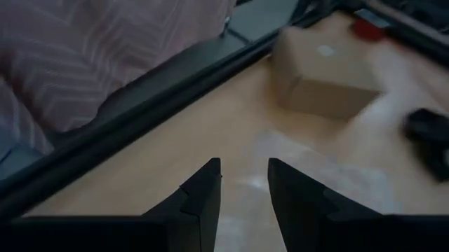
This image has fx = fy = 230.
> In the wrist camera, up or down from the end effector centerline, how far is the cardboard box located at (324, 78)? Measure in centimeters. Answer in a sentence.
Jog 2.3 cm up.
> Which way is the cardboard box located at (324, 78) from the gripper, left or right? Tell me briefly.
Right, no doubt.
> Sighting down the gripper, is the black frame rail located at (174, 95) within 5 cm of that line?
no
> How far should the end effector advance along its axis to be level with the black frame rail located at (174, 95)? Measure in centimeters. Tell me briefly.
12.8 cm along the approach axis.
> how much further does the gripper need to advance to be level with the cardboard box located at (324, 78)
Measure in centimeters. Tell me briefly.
14.8 cm in the pointing direction.
